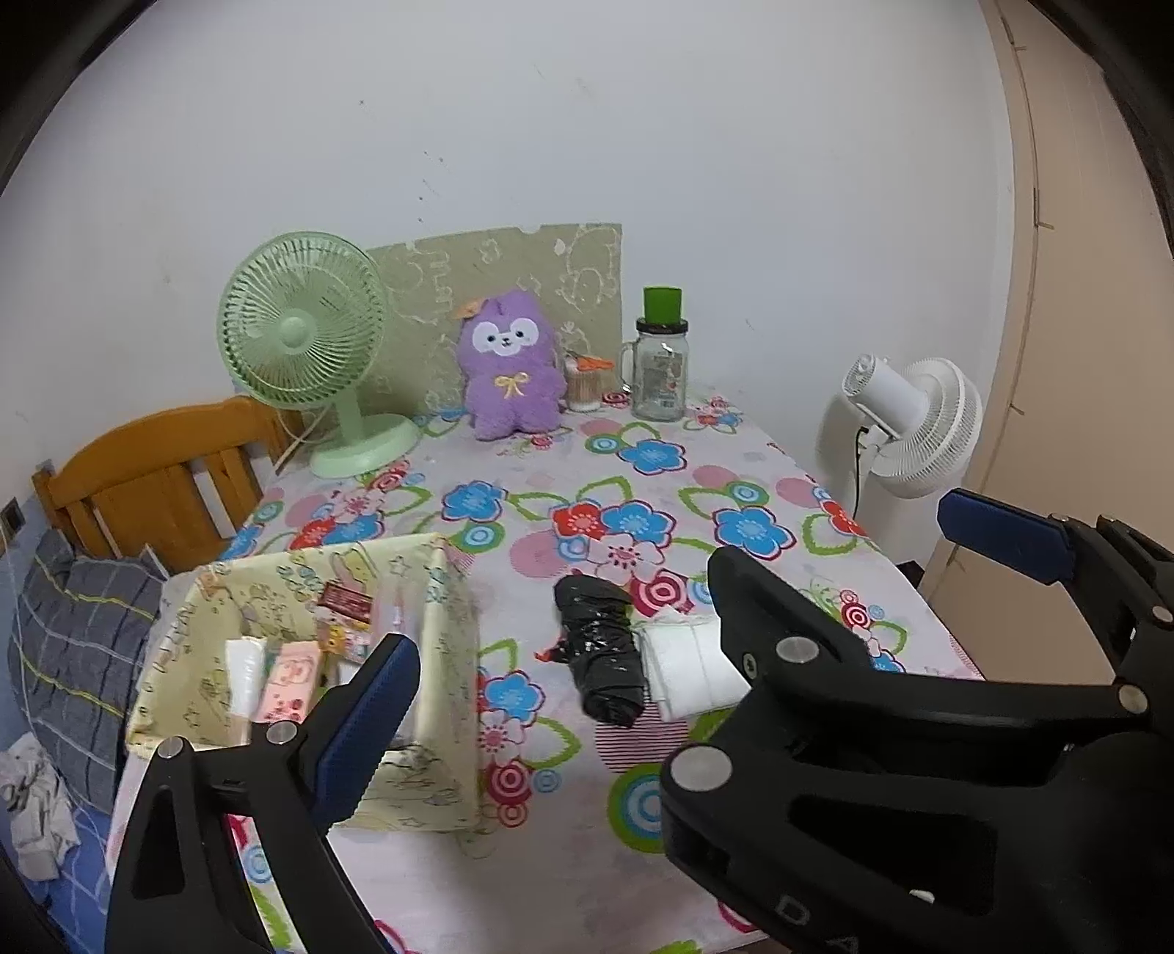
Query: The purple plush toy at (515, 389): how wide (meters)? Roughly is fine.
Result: 0.13 meters.
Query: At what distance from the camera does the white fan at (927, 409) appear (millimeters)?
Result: 637 millimeters.
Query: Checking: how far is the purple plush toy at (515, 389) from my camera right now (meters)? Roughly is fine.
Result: 0.57 meters.
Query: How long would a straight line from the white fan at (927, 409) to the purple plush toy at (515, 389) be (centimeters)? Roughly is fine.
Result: 71 centimeters.
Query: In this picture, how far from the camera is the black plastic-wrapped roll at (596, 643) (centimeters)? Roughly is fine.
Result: 29 centimeters.
